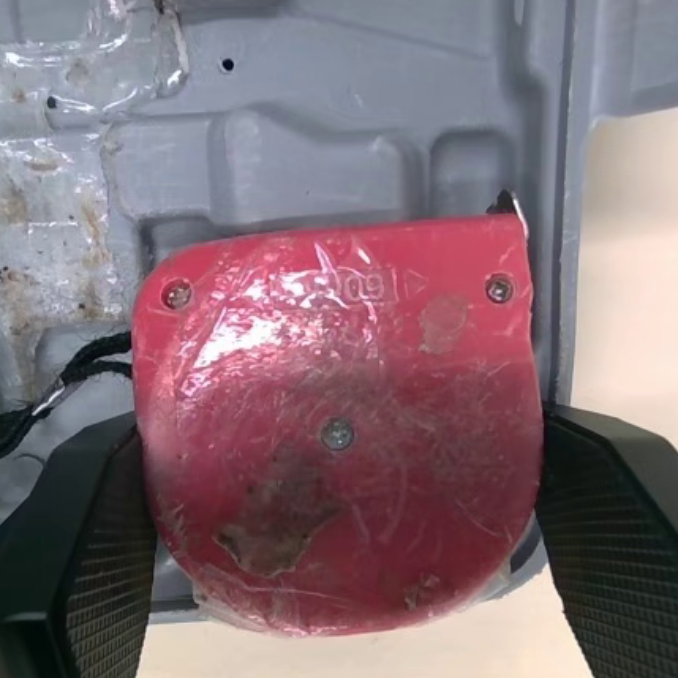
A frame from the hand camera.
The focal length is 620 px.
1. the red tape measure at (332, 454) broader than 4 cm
Yes
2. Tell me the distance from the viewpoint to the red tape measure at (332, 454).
Approximately 8.6 cm
